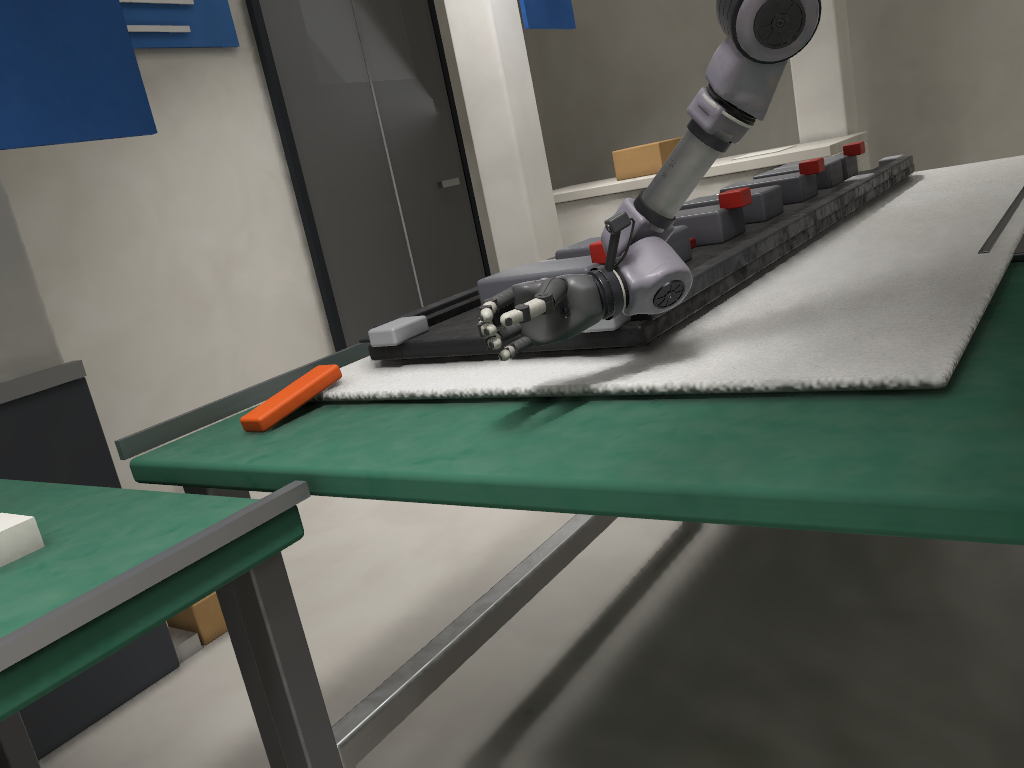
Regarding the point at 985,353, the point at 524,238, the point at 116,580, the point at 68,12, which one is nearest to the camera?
the point at 116,580

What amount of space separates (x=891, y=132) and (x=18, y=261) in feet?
15.275

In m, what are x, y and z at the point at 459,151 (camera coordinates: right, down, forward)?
(-0.331, -1.467, 5.547)

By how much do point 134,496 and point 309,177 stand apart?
357.1cm

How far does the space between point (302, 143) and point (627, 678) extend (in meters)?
3.467

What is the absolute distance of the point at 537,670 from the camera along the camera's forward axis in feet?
6.543

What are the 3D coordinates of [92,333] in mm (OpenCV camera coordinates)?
(-1729, -208, 3623)

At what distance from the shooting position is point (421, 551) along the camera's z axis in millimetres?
2770

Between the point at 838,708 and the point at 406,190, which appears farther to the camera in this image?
the point at 406,190

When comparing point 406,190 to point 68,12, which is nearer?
point 68,12

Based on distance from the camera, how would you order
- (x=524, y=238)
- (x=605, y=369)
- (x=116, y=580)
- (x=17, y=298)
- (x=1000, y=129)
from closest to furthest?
(x=116, y=580)
(x=605, y=369)
(x=17, y=298)
(x=524, y=238)
(x=1000, y=129)

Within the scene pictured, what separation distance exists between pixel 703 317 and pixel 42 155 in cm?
312.9

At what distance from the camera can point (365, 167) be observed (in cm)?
486.7

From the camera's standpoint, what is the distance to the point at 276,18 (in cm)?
438.4

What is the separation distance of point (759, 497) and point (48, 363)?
1974 millimetres

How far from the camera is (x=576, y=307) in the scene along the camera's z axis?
1036 millimetres

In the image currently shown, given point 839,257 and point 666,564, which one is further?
point 666,564

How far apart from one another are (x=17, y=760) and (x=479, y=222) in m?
4.413

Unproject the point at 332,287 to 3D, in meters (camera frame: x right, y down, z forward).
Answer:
(-0.948, -0.510, 4.644)

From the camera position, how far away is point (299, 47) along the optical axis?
14.768 feet

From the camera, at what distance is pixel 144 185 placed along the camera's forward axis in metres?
3.830

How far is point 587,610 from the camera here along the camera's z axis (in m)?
2.208

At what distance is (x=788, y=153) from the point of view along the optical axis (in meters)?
4.070
